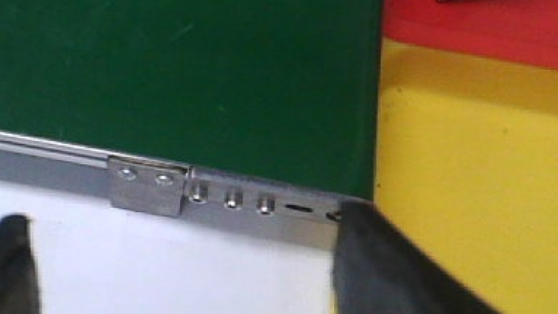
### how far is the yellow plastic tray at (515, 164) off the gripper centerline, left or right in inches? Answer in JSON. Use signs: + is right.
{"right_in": 6.6}

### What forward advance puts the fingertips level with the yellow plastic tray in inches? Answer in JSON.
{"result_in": 9.3}

